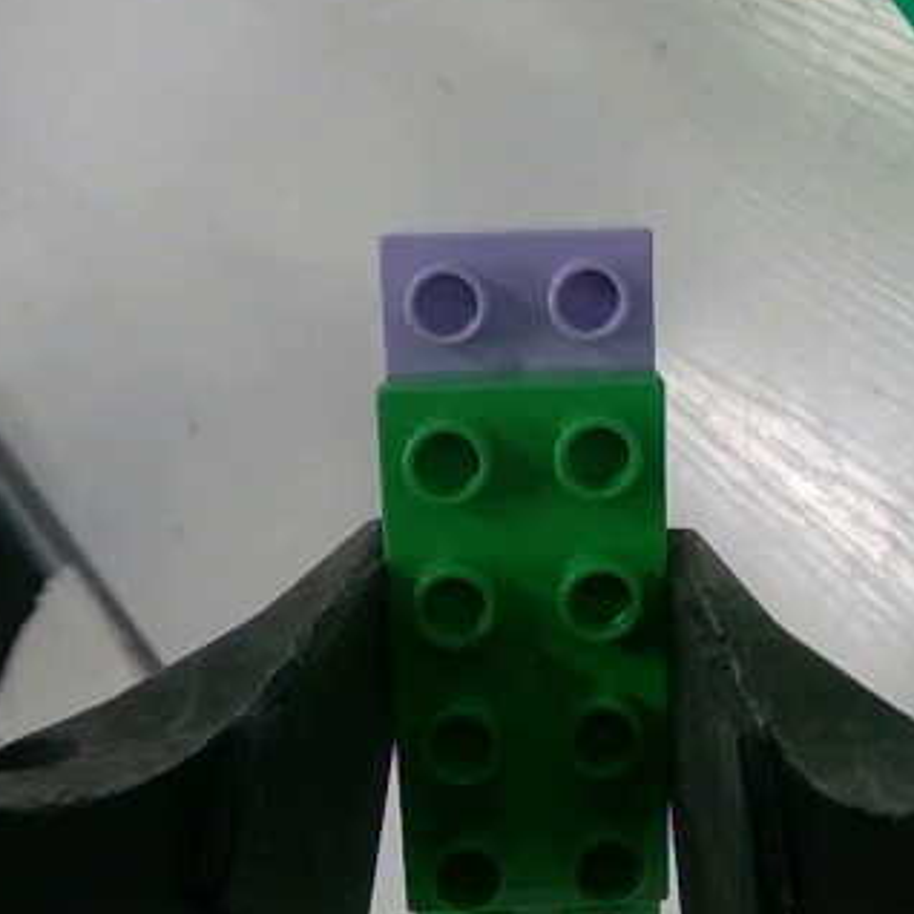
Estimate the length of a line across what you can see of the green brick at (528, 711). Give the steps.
Real size ~ 6.1 cm
Edge pixels: (520, 377), (533, 905)
Apparent size = sqrt((533 - 520)**2 + (905 - 377)**2) = 528 px
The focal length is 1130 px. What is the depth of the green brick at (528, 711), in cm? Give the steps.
Depth = focal length * real size / apparent size = 1130 * 6.1 / 528 = 13.1 cm
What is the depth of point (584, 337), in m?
0.124
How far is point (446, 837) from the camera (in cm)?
12.7
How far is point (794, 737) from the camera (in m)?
0.080
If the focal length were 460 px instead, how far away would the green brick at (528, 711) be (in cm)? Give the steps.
Depth = focal length * real size / apparent size = 460 * 6.1 / 528 = 5.3 cm
